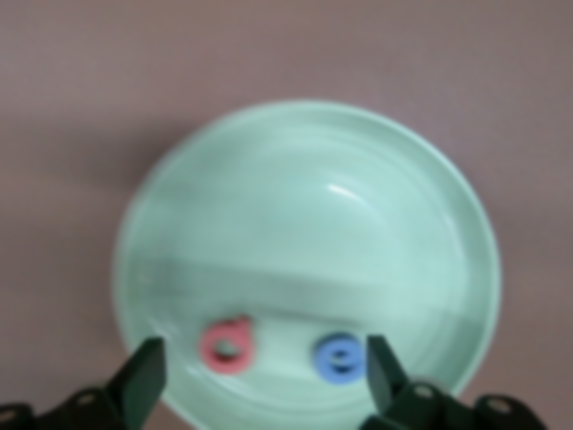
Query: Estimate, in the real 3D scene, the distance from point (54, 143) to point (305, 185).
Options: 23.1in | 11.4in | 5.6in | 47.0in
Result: 5.6in
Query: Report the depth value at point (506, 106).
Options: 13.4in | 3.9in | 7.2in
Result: 7.2in
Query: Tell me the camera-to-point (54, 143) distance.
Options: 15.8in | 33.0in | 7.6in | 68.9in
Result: 7.6in
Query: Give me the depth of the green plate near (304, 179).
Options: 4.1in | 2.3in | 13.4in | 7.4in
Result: 7.4in
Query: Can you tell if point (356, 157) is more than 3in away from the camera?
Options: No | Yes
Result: Yes
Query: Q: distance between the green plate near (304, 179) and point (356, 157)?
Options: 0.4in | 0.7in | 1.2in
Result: 1.2in
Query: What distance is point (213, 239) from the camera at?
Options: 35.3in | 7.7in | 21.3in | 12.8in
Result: 7.7in
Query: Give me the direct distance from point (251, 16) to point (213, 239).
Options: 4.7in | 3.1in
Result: 4.7in
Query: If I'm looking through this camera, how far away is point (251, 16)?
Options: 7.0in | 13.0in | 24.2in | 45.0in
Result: 7.0in
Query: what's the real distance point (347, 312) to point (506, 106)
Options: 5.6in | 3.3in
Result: 5.6in
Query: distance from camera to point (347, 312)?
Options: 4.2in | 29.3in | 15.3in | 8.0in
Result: 8.0in
